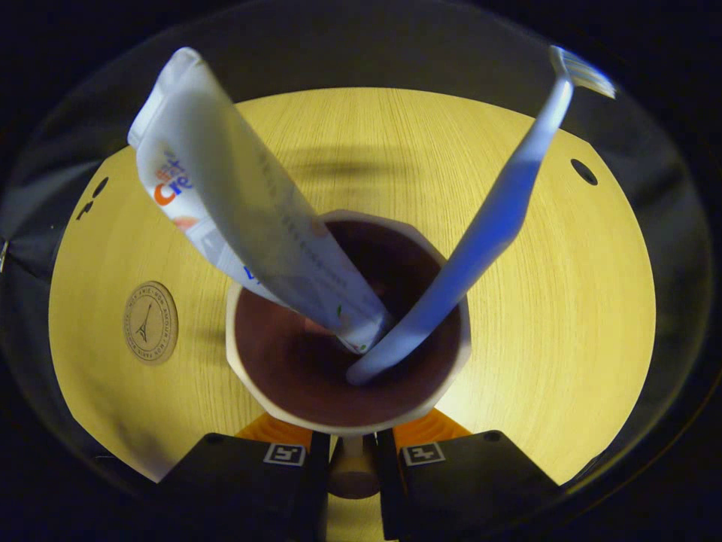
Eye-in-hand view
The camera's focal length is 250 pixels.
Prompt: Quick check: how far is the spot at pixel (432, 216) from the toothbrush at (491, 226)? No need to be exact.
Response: That's roughly 15 cm.

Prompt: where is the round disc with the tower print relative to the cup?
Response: It's on the wood-grain surface to the left of the cup.

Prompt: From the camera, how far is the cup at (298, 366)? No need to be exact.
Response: It's about 9 cm away.

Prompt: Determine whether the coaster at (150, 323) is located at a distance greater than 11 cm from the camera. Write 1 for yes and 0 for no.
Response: 1

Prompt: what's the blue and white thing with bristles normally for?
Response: It's a toothbrush, used for cleaning teeth.

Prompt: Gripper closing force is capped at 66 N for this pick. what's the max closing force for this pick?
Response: 66 N

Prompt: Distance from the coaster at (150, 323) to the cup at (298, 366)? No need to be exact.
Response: I get 18 cm.

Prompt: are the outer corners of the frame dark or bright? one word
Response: Dark

